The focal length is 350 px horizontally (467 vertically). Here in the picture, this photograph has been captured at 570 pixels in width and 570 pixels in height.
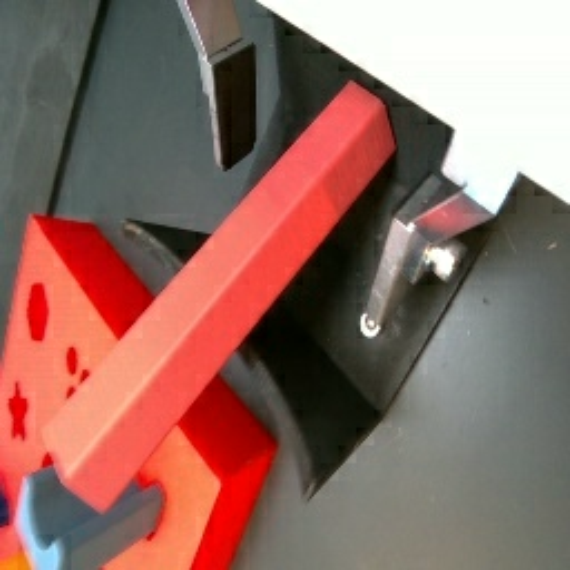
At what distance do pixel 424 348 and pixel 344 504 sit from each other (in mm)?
75

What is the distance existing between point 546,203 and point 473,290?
0.04 metres

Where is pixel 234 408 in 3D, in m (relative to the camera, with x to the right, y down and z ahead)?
(-0.026, 0.054, 0.209)

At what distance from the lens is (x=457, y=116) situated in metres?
0.07

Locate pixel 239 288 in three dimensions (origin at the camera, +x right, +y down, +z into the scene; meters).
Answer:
(-0.014, 0.000, 0.123)

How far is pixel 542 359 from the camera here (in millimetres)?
136

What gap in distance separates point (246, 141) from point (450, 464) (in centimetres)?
14.4

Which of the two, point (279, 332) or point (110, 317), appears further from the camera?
point (110, 317)

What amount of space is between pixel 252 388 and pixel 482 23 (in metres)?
0.18

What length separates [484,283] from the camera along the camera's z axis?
14.7 centimetres

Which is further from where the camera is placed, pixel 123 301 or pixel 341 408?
pixel 123 301

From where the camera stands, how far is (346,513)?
18.0 cm

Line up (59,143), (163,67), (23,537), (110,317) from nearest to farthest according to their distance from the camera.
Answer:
(23,537), (110,317), (163,67), (59,143)

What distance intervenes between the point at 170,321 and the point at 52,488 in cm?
10.4

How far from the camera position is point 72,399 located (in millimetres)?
114

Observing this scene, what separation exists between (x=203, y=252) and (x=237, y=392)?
0.11 meters

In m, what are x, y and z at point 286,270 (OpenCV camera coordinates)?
(0.003, -0.005, 0.132)

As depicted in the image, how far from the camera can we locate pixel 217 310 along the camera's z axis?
4.73 inches

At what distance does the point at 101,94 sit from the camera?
0.999 feet

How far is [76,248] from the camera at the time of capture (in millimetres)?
265

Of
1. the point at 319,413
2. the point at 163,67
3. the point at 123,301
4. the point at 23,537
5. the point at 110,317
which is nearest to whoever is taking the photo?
the point at 319,413

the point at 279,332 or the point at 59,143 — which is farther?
the point at 59,143

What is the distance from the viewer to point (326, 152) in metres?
0.14
